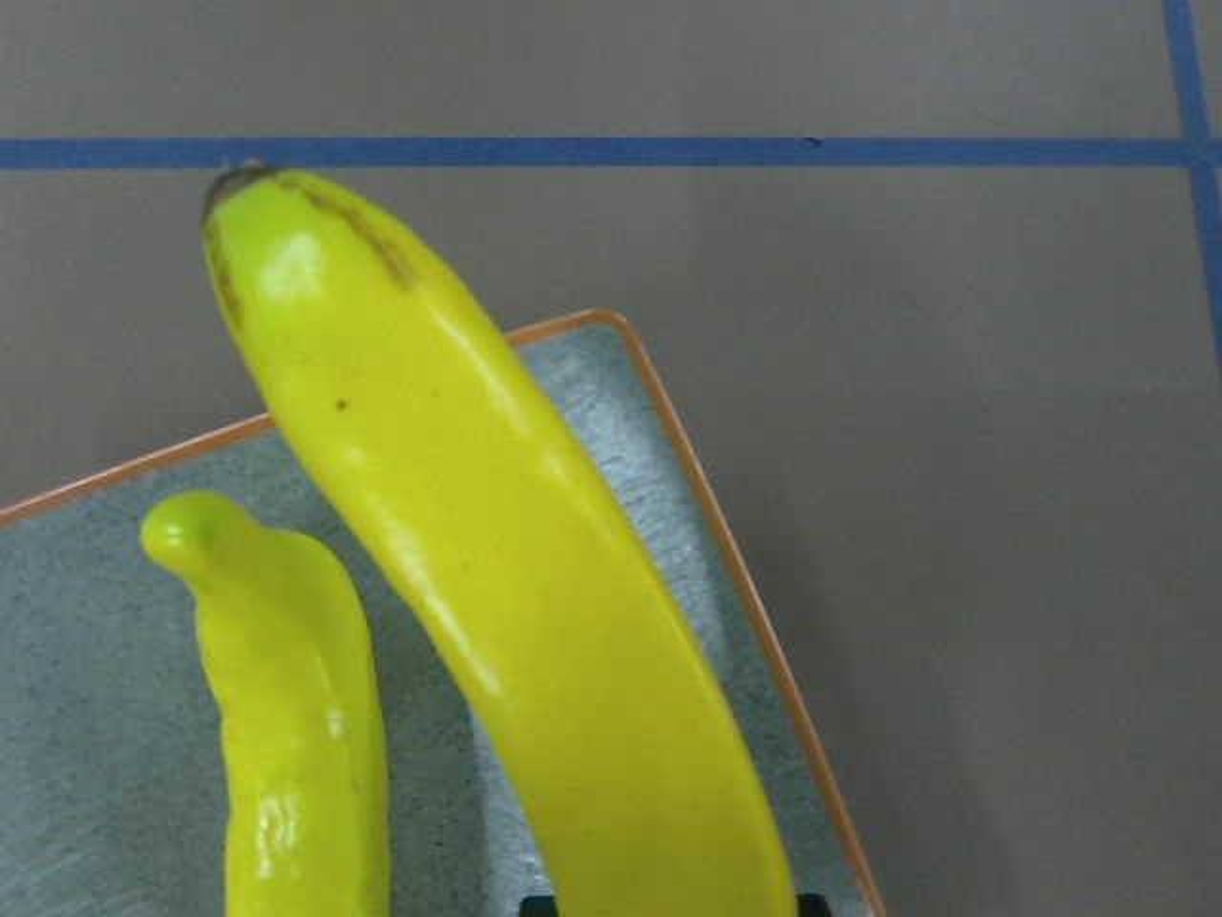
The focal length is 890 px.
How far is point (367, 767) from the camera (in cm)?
19.1
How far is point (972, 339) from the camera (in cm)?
29.0
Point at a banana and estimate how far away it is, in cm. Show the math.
Pixel: (413, 415)
Edge pixels: (408, 604), (608, 487)
Apparent size = sqrt((608 - 408)^2 + (604 - 487)^2) = 232 px
Actual size: about 3.5 cm
Depth = focal length * actual size / apparent size = 890 * 3.5 / 232 = 13.4 cm
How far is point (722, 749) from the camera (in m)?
0.13
